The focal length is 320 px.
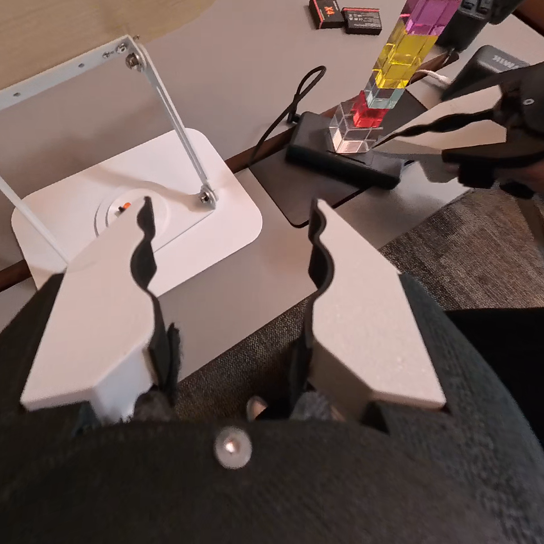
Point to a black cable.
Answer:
(291, 109)

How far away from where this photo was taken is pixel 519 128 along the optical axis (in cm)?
24.6

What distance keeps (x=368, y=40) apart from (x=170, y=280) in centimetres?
44.9

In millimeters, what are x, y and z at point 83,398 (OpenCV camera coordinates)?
(-37, 24, 60)

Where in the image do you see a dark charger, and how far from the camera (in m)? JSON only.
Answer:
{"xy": [471, 20], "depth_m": 0.417}

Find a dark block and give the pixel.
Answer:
(485, 68)

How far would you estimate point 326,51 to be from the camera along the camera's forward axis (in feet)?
1.390

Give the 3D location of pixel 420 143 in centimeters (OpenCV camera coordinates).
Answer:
(12.7, -11.5, 27.9)

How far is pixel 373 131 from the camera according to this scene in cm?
32.2

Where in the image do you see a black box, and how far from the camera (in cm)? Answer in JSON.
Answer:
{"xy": [340, 162], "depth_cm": 35.2}

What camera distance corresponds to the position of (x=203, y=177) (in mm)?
299

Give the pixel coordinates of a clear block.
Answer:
(350,134)

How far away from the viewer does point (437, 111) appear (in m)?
0.282

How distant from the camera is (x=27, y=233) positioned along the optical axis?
28.7 cm

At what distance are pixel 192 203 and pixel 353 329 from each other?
27.9cm

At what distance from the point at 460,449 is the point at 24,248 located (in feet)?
1.173

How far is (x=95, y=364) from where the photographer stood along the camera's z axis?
2.57 inches

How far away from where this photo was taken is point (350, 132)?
0.319 m

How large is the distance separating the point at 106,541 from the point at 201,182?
326 millimetres
